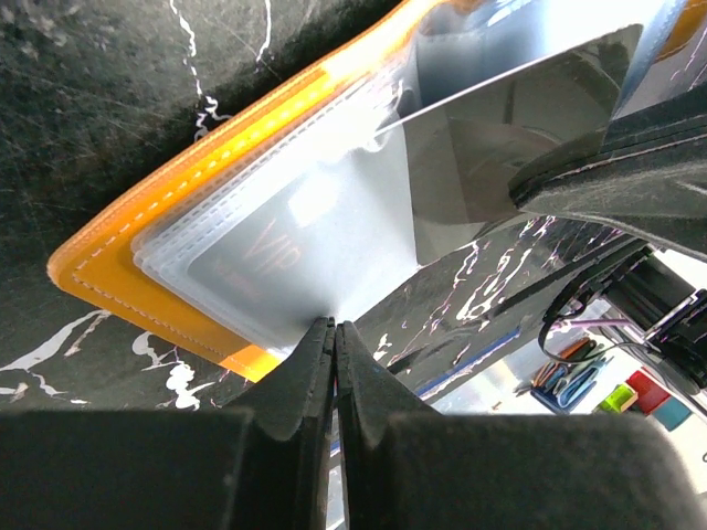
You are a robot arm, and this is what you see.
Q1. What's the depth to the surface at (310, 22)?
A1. approx. 8.1 centimeters

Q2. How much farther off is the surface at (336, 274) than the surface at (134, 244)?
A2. approx. 4.6 centimeters

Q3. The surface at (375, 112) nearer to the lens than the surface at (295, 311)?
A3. yes

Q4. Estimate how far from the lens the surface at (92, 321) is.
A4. approx. 10.0 centimeters

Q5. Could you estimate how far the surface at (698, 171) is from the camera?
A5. approx. 11.4 centimeters

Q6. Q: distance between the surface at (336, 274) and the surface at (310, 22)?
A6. approx. 6.3 centimeters

